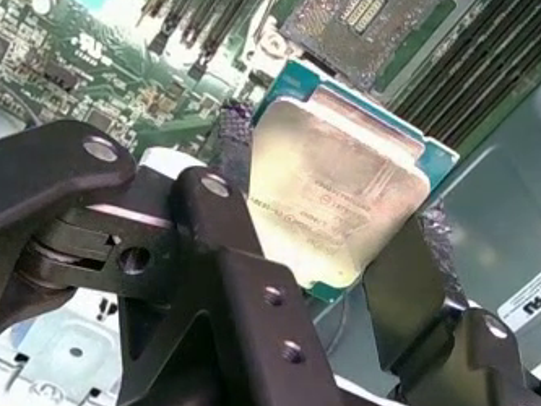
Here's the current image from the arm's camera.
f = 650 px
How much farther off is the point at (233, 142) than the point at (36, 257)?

29 mm

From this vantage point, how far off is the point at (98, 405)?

323 mm

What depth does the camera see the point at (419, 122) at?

319 mm

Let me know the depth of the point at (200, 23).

295 mm

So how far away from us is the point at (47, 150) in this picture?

97 mm

